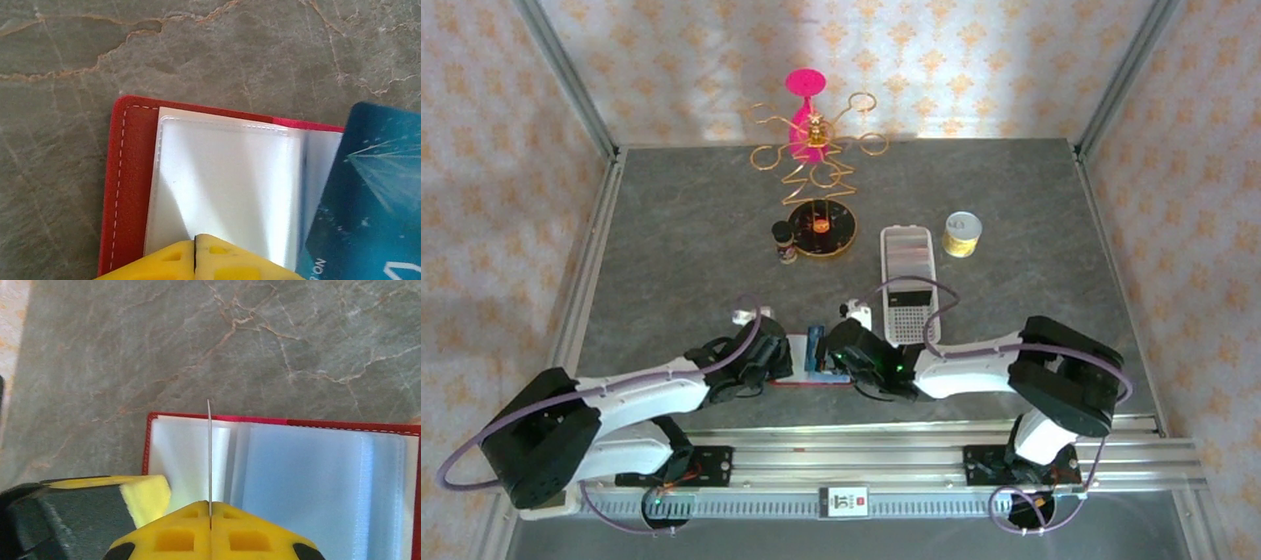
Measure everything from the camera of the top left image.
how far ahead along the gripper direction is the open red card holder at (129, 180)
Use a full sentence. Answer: The approach-axis offset between the TCP and the open red card holder at (129, 180) is 0.8 centimeters.
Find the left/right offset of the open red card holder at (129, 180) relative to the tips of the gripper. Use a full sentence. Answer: Compared with the fingertips, the open red card holder at (129, 180) sits off to the side by 2.2 centimeters to the left.
